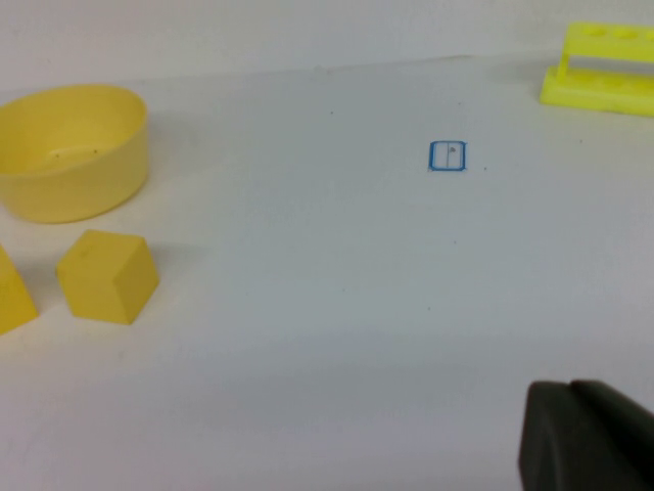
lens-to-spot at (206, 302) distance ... 14.7 in
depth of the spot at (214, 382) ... 12.9 in
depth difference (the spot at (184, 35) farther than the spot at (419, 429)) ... 11.0 in
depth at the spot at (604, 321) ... 13.5 in
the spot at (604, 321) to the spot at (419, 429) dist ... 4.9 in
